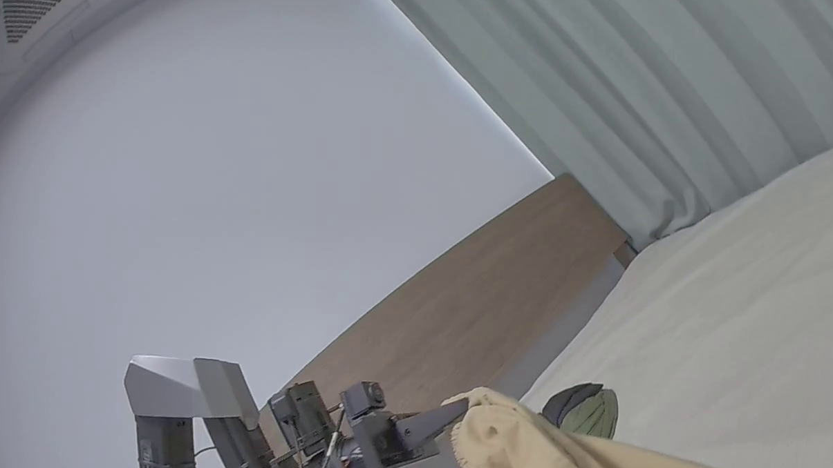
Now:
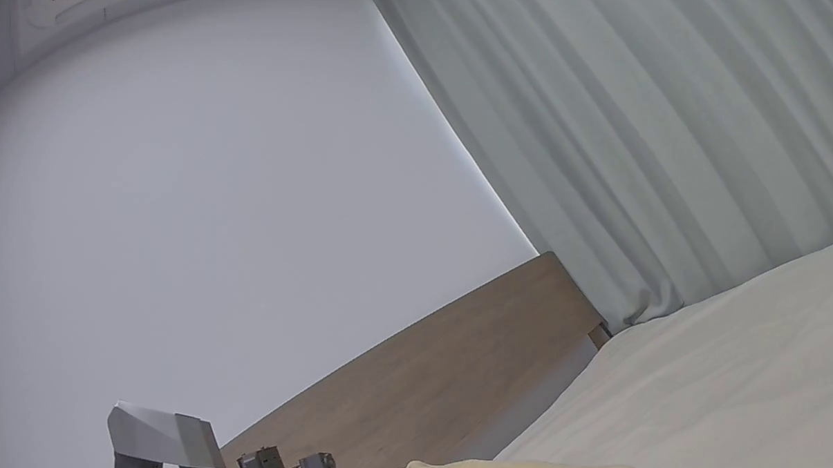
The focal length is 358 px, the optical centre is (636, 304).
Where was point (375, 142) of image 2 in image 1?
[371, 88]
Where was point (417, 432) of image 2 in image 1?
[455, 365]
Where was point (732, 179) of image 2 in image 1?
[751, 74]
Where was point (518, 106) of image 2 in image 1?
[516, 27]
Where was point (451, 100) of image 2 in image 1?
[444, 34]
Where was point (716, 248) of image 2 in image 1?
[740, 148]
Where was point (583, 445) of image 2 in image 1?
[628, 350]
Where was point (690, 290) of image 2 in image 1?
[715, 195]
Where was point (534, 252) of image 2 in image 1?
[549, 175]
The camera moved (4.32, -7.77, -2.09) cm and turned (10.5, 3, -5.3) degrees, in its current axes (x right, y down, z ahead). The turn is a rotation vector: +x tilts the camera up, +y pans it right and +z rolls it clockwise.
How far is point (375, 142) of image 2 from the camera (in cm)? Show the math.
Match in image 1: (371, 88)
Lens distortion: too large to triangulate
Depth ≈ 118.5 cm
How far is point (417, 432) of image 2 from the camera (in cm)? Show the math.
Match in image 1: (455, 365)
Lens distortion: too large to triangulate
Depth ≈ 90.8 cm
